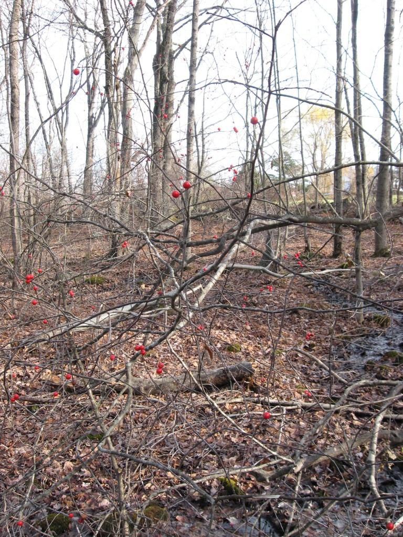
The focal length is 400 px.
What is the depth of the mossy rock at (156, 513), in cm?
302.0
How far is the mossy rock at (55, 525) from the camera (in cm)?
301.2
